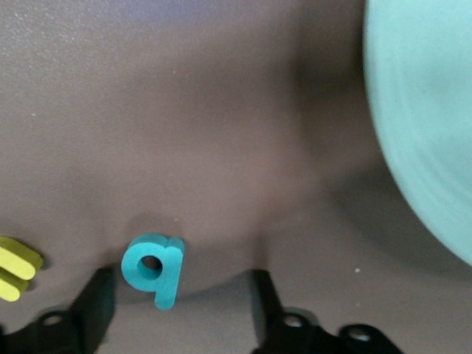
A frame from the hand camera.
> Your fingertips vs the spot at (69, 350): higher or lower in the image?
The fingertips are higher in the image.
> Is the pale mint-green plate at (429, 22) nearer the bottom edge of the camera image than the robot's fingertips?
No.
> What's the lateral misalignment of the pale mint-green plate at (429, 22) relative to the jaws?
From here, 84 millimetres to the right.
